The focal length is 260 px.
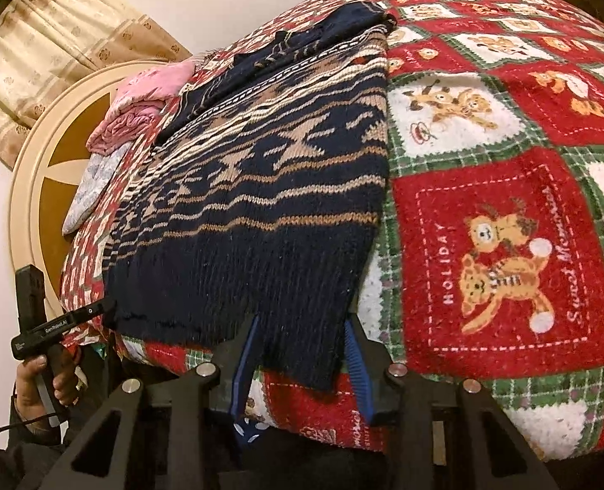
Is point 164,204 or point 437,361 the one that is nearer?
point 437,361

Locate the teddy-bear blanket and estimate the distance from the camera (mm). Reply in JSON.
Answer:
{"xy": [505, 239], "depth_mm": 81}

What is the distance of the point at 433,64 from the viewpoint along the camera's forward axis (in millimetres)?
148

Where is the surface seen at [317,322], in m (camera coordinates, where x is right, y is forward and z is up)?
(0.007, 0.115, -0.036)

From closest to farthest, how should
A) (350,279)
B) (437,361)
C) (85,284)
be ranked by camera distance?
(437,361)
(350,279)
(85,284)

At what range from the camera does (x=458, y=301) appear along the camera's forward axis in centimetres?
8.6

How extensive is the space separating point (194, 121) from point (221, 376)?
1.420ft

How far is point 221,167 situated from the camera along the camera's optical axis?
0.725 ft

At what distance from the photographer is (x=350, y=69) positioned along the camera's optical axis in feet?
0.60

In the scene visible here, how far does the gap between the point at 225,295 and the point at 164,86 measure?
3.751 ft

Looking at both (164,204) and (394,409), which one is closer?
(394,409)

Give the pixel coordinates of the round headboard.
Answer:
(33, 176)

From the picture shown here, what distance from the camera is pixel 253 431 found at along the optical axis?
0.24 metres

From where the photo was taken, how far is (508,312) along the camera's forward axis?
72 mm

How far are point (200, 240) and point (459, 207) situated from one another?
0.17m

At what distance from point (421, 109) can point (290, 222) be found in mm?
110

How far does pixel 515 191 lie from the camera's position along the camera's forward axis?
0.08 m

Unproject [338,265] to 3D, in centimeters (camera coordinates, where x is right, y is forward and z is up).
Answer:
(1.6, 11.7, -0.9)

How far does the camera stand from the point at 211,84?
444 millimetres
